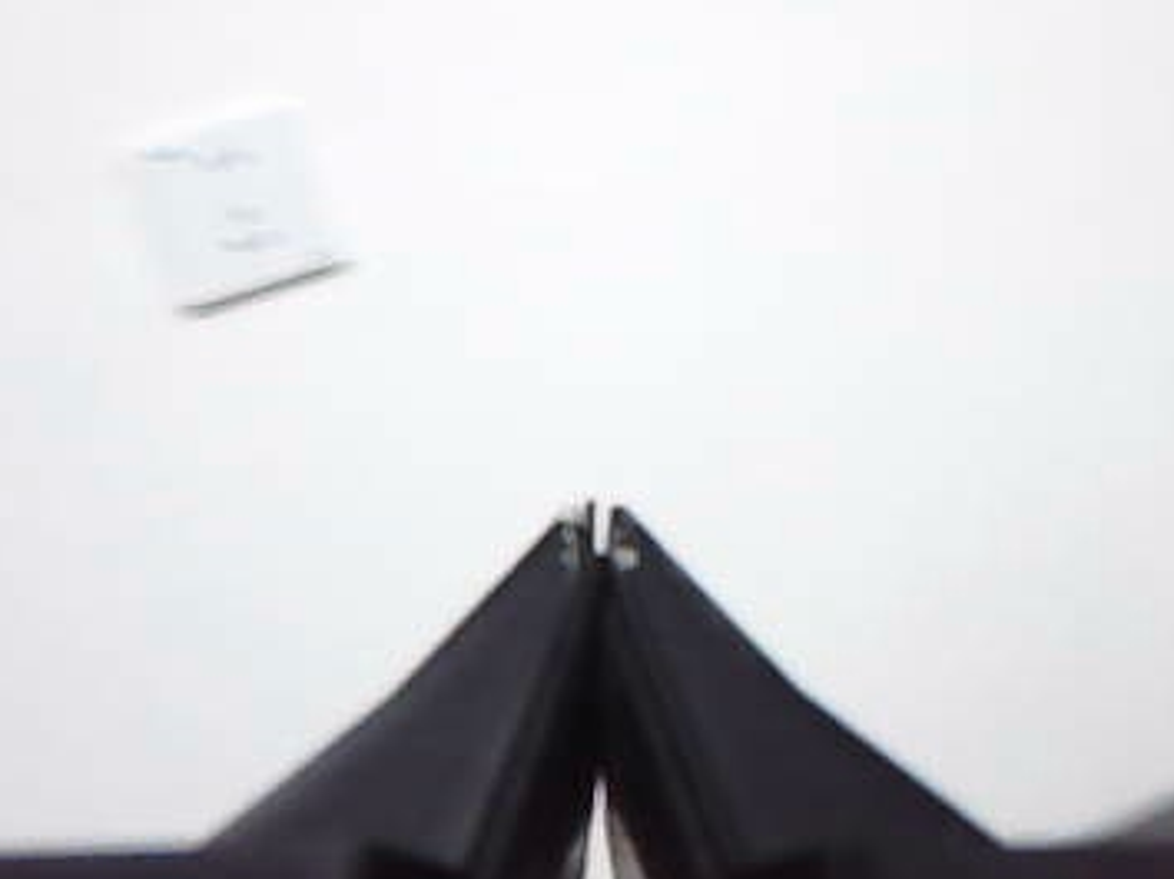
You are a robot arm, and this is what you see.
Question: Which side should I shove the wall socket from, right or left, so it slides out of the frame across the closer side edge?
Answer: Right.

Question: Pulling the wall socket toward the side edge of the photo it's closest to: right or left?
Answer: Left.

